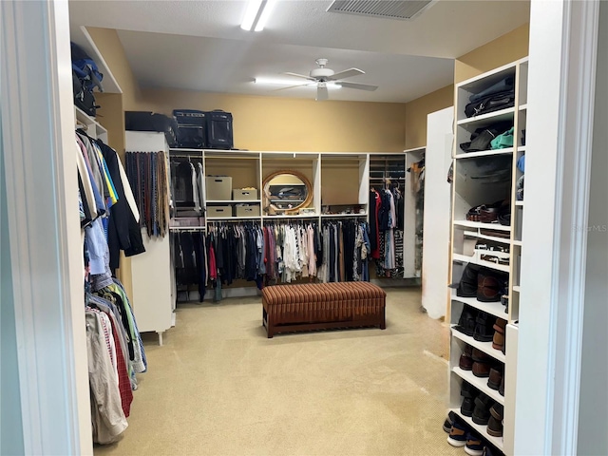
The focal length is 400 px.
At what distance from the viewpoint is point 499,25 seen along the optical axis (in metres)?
2.44

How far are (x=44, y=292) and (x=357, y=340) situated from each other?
11.8 ft

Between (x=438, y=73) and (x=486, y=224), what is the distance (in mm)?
3112

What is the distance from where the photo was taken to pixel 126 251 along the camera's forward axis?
10.2 ft

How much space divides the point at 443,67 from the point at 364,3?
2769 mm

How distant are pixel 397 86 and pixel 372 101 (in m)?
0.83

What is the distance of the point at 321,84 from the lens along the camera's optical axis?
4.25 m

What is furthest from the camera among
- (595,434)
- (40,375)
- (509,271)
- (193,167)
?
(193,167)

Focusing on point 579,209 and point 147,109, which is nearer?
point 579,209

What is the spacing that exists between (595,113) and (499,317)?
1.53m

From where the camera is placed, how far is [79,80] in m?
2.36

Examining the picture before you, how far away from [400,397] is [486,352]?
922 millimetres

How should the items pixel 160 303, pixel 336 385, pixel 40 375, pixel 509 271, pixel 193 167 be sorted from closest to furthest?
pixel 40 375, pixel 509 271, pixel 336 385, pixel 160 303, pixel 193 167

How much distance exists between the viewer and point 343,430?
8.26ft

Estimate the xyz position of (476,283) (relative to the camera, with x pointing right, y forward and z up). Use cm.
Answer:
(105, 242, -34)

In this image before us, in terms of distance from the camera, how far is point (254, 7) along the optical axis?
222cm

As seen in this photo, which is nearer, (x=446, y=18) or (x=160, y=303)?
(x=446, y=18)

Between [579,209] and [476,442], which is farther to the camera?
[476,442]

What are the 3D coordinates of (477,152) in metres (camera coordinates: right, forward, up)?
(1.02, 2.33, 0.44)

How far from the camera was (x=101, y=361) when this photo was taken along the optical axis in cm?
221

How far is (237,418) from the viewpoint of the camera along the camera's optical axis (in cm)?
267

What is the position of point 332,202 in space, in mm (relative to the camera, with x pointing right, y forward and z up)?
(425, 6016, 382)

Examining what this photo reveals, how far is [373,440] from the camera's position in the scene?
242 centimetres
